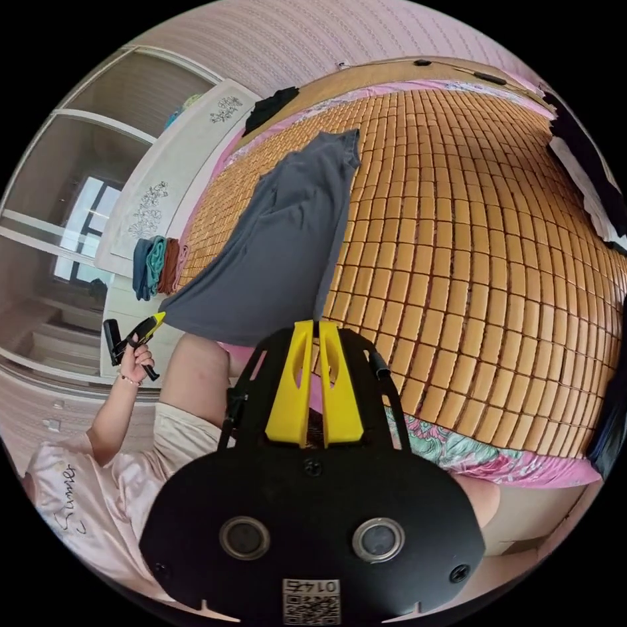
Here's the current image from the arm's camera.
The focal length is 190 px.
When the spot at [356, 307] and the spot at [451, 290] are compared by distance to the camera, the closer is the spot at [451, 290].
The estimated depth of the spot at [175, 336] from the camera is 129.3cm.
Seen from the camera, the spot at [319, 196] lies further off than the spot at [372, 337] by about 10.0cm.
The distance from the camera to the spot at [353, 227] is 26.5cm.
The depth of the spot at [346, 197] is 27.8cm.
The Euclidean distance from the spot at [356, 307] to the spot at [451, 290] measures 11.8cm.
